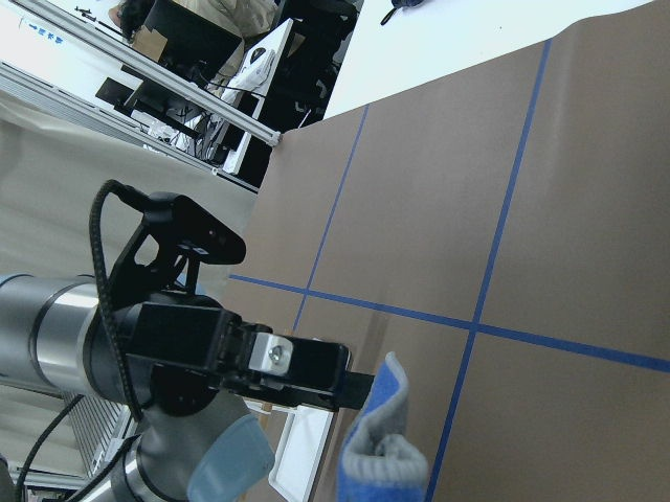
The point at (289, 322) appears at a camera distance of 92.9 cm.
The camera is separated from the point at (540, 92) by 62.6 cm.
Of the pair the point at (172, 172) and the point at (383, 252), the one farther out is the point at (172, 172).
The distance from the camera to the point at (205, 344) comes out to 24.7 cm.
